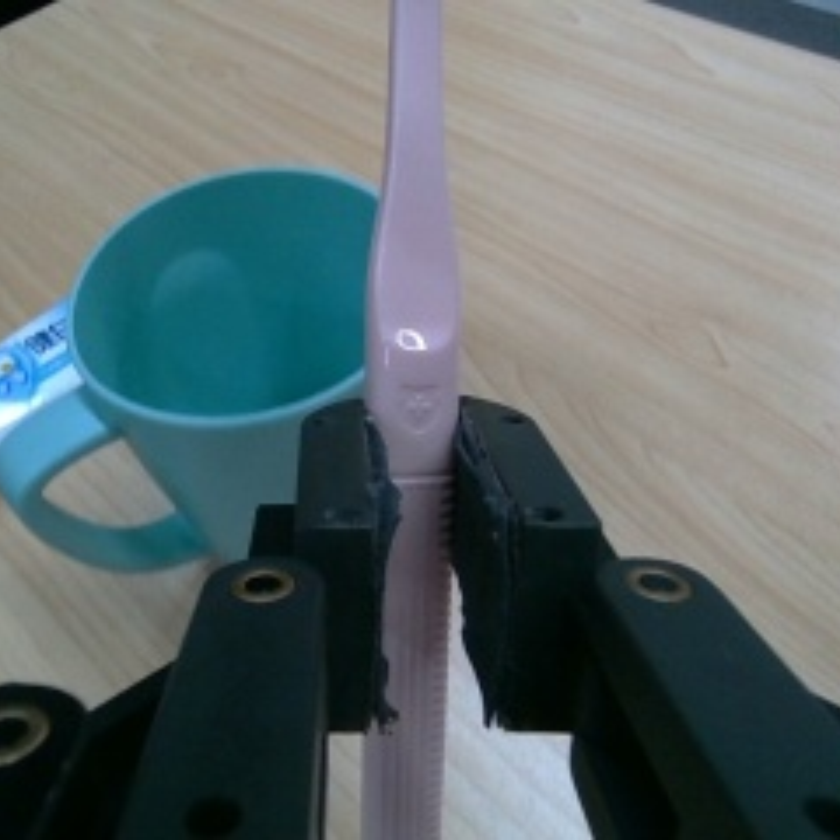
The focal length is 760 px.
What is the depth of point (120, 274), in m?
0.201
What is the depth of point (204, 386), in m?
0.244
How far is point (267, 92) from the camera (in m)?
0.411
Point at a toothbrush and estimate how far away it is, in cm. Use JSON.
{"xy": [414, 267], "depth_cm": 8.7}
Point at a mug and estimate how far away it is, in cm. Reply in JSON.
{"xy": [218, 288], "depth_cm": 22.6}
